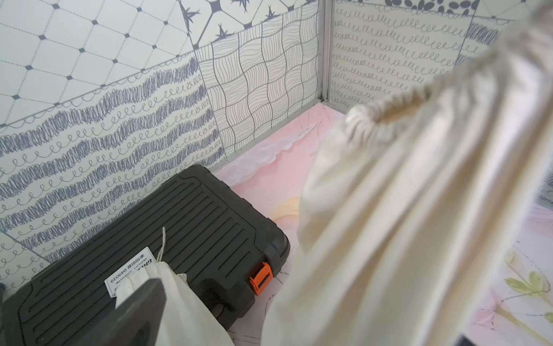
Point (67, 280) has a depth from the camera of thirty-seven centimetres.
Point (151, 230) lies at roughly forty-two centimetres from the camera.
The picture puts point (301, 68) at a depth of sixty-nine centimetres.
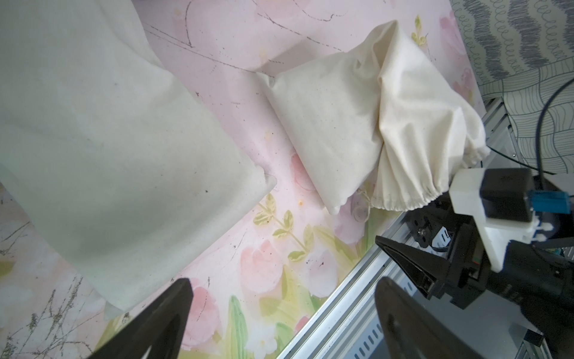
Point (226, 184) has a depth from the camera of seventeen centimetres.
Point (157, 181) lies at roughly thirteen centimetres from the camera.
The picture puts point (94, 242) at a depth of thirteen centimetres.
